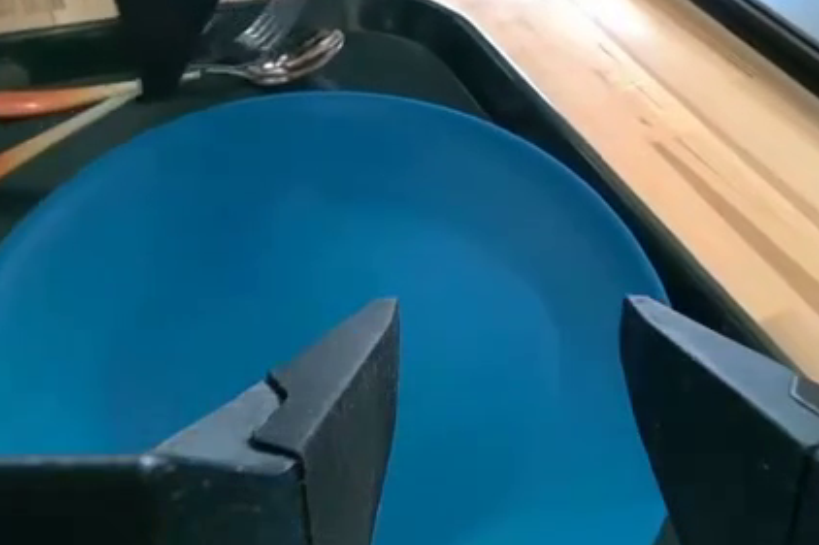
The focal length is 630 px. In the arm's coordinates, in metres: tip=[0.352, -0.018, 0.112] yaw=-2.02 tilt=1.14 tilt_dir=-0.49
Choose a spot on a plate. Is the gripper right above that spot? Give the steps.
Plate: at (301, 204)
Where the gripper would land: (456, 542)
Error right in the image ≈ -0.070 m
Error up in the image ≈ 0.135 m
Image right, in the arm's axes = (cos(yaw), sin(yaw)) = (cos(-2.02), sin(-2.02)) = (-0.434, -0.901)
Image up, in the arm's axes = (-sin(yaw), cos(yaw)) = (0.901, -0.434)
Move = error right · image right + error up · image up = -0.070 · (-0.434, -0.901) + 0.135 · (0.901, -0.434) = (0.152, 0.004) m
Goal = tip + move = (0.352, -0.018) + (0.152, 0.004) = (0.504, -0.014) m
Distance to move = √(0.152² + 0.004²) = 0.152 m
Lined up (within 0.02 m)? 0.152 ≥ 0.02, so no
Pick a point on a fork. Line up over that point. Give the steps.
Fork: at (12, 103)
Where the gripper would land: (456, 542)
Error right in the image ≈ -0.216 m
Error up in the image ≈ 0.187 m
Image right, in the arm's axes = (cos(yaw), sin(yaw)) = (cos(-2.02), sin(-2.02)) = (-0.434, -0.901)
Image up, in the arm's axes = (-sin(yaw), cos(yaw)) = (0.901, -0.434)
Move = error right · image right + error up · image up = -0.216 · (-0.434, -0.901) + 0.187 · (0.901, -0.434) = (0.262, 0.113) m
Goal = tip + move = (0.352, -0.018) + (0.262, 0.113) = (0.614, 0.095) m
Distance to move = √(0.262² + 0.113²) = 0.285 m
Lined up before moving (within 0.02 m)? 0.285 ≥ 0.02, so no
